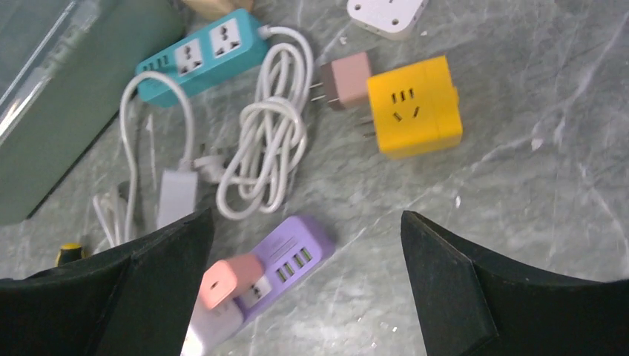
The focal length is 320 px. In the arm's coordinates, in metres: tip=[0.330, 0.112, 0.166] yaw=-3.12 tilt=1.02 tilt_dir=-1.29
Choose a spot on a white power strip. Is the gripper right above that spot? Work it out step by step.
White power strip: pixel (385, 16)
Going straight down, the gripper lands at: (381, 212)
Gap right in the image: about 0.012 m
Gap up in the image: about 0.175 m
Image right, in the arm's axes = (cos(yaw), sin(yaw)) = (cos(-3.12), sin(-3.12)) = (-1.000, -0.022)
Image up, in the arm's axes = (-sin(yaw), cos(yaw)) = (0.022, -1.000)
Move = gap right * image right + gap up * image up = 0.012 * (-1.000, -0.022) + 0.175 * (0.022, -1.000) = (-0.008, -0.175) m
Goal = tip + move = (0.330, 0.112) + (-0.008, -0.175) = (0.322, -0.063) m
Distance to move = sqrt((-0.008)^2 + (-0.175)^2) = 0.175 m
Lined up (within 0.02 m)? 0.175 >= 0.02, so no
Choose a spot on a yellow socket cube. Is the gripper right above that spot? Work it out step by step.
Yellow socket cube: pixel (413, 96)
Going straight down, the gripper lands at: (381, 212)
Gap right in the image: about 0.038 m
Gap up in the image: about 0.083 m
Image right, in the arm's axes = (cos(yaw), sin(yaw)) = (cos(-3.12), sin(-3.12)) = (-1.000, -0.022)
Image up, in the arm's axes = (-sin(yaw), cos(yaw)) = (0.022, -1.000)
Move = gap right * image right + gap up * image up = 0.038 * (-1.000, -0.022) + 0.083 * (0.022, -1.000) = (-0.036, -0.084) m
Goal = tip + move = (0.330, 0.112) + (-0.036, -0.084) = (0.294, 0.028) m
Distance to move = sqrt((-0.036)^2 + (-0.084)^2) = 0.091 m
Lined up (within 0.02 m)? 0.091 >= 0.02, so no
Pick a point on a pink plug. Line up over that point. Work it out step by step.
Pink plug: pixel (232, 274)
Going straight down, the gripper lands at: (381, 212)
Gap right in the image: about -0.106 m
Gap up in the image: about -0.051 m
Image right, in the arm's axes = (cos(yaw), sin(yaw)) = (cos(-3.12), sin(-3.12)) = (-1.000, -0.022)
Image up, in the arm's axes = (-sin(yaw), cos(yaw)) = (0.022, -1.000)
Move = gap right * image right + gap up * image up = -0.106 * (-1.000, -0.022) + (-0.051) * (0.022, -1.000) = (0.105, 0.053) m
Goal = tip + move = (0.330, 0.112) + (0.105, 0.053) = (0.435, 0.165) m
Distance to move = sqrt(0.105^2 + 0.053^2) = 0.118 m
Already lined up (within 0.02 m)? 0.118 >= 0.02, so no
